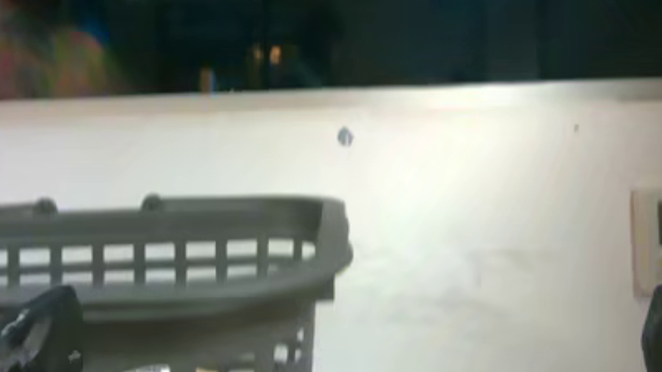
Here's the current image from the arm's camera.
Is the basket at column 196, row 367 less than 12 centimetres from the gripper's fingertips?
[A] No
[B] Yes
A
